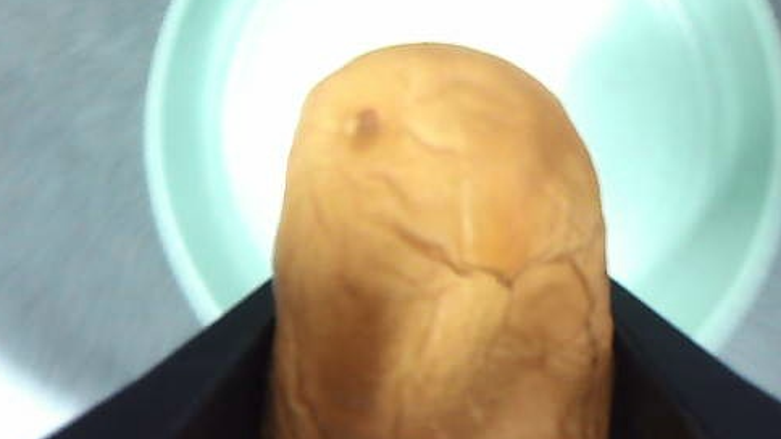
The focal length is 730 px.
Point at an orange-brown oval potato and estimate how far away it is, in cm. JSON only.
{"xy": [444, 336], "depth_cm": 8.4}
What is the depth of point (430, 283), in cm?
8.6
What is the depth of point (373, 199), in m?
0.090
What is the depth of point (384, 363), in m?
0.084
